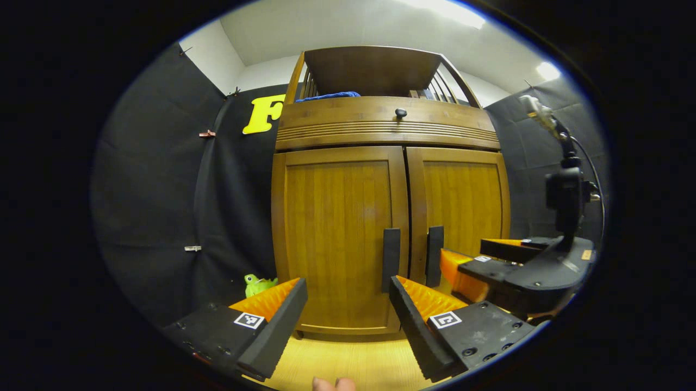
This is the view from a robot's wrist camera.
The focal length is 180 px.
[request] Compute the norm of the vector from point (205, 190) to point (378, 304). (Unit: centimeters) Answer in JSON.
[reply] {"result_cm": 97.8}
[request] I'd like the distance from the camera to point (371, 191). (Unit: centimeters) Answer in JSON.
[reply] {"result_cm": 33.5}
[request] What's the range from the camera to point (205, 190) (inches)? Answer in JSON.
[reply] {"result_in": 27.9}
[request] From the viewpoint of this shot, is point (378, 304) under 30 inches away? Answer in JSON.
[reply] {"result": true}
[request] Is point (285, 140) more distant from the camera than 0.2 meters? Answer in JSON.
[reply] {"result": true}
